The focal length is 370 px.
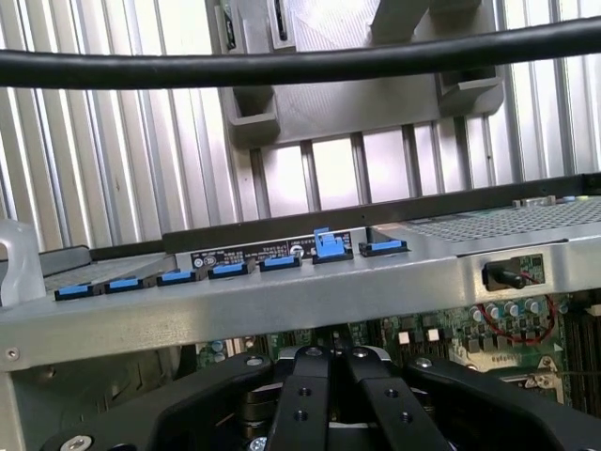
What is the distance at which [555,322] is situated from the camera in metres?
0.269

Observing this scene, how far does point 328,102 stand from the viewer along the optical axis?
277mm

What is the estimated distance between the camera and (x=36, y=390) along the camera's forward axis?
13.4 centimetres

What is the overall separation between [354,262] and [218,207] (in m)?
0.179

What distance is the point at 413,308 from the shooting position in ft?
0.386

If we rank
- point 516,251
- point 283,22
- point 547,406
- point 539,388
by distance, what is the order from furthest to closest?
point 539,388
point 283,22
point 516,251
point 547,406

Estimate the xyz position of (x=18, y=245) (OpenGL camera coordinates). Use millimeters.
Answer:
(-117, -7, -151)

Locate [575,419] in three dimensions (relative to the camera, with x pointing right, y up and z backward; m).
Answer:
(0.057, -0.039, -0.076)

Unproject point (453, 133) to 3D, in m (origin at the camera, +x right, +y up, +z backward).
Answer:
(0.118, 0.074, -0.283)

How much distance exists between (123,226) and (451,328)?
0.258 m

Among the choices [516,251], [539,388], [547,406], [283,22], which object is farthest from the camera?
[539,388]

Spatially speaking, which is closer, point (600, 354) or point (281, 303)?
point (281, 303)

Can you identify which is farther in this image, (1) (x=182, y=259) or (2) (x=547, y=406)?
(1) (x=182, y=259)

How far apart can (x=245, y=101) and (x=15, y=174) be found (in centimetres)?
19.5

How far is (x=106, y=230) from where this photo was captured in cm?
28.9

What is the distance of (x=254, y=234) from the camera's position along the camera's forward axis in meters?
0.273

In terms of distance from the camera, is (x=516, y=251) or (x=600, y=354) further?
(x=600, y=354)

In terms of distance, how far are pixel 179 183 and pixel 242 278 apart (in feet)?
0.587

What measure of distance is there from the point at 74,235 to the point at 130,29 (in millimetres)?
165

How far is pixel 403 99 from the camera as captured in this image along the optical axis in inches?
10.88

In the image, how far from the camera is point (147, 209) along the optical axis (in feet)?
0.945

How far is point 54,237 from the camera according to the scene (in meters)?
0.289

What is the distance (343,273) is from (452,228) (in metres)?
0.096
